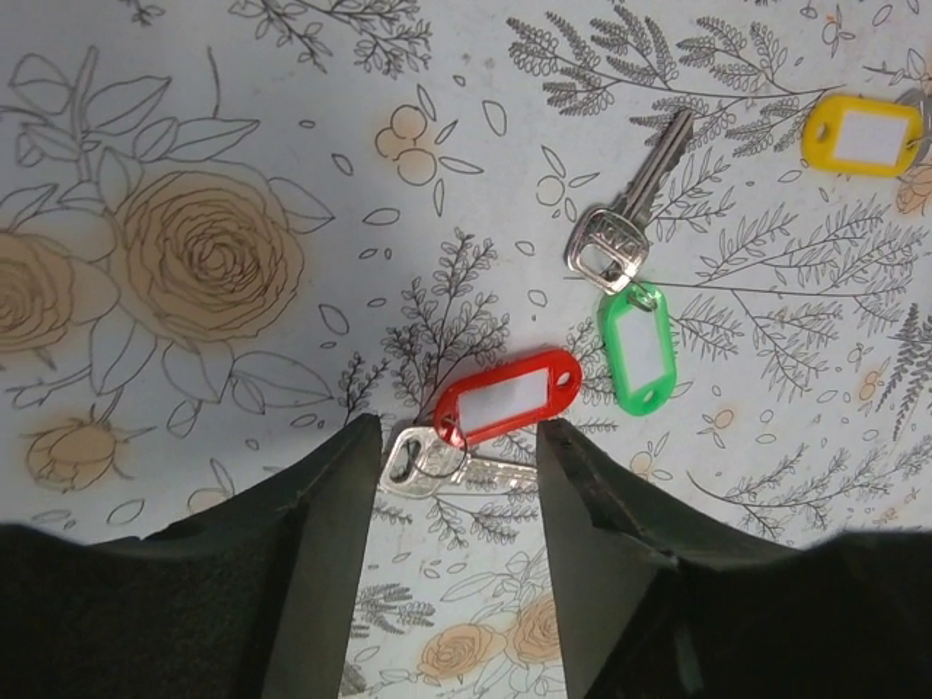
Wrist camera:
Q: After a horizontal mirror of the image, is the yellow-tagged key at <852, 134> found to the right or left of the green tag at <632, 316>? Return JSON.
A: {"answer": "left"}
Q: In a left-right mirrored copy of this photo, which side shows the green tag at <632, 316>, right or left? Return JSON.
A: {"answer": "left"}
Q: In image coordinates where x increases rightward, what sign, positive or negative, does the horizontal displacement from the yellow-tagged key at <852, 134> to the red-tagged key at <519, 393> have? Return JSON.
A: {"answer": "negative"}
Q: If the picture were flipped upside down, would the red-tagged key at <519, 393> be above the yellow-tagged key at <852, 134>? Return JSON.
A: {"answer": "yes"}
